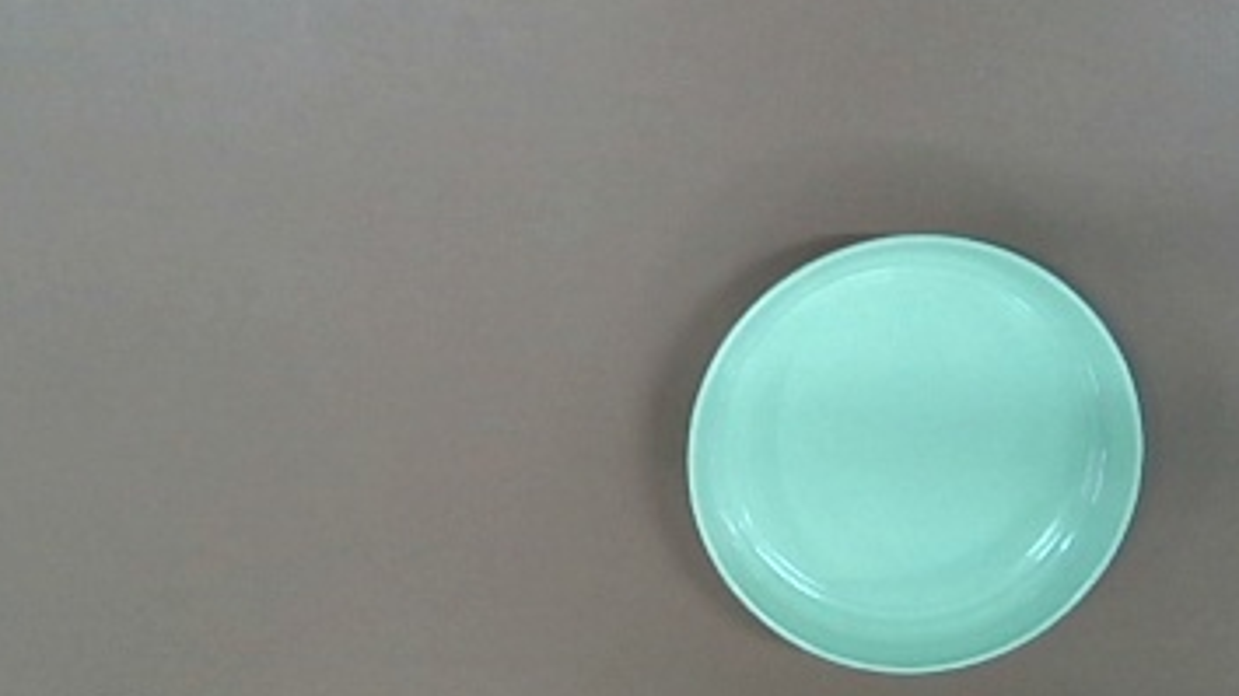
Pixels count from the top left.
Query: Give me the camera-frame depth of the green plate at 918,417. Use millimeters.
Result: Somewhere near 614 millimeters.
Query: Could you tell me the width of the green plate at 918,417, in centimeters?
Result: Looks like 19.7 centimeters.
